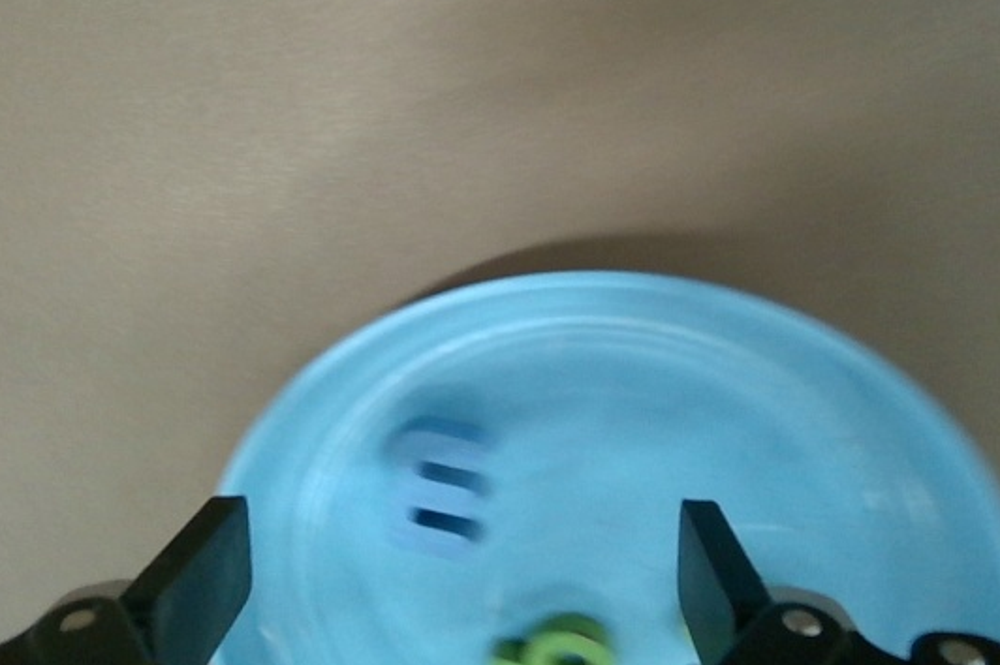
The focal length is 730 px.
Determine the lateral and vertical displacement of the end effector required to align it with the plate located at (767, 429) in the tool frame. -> Right by 7.4 cm and up by 2.0 cm.
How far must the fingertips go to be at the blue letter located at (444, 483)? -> About 2.5 cm.
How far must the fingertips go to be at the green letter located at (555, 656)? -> About 6.1 cm.
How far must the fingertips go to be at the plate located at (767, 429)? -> About 7.9 cm.
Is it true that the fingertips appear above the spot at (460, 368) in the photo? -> No.
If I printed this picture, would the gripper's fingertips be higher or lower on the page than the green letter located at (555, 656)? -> Higher.
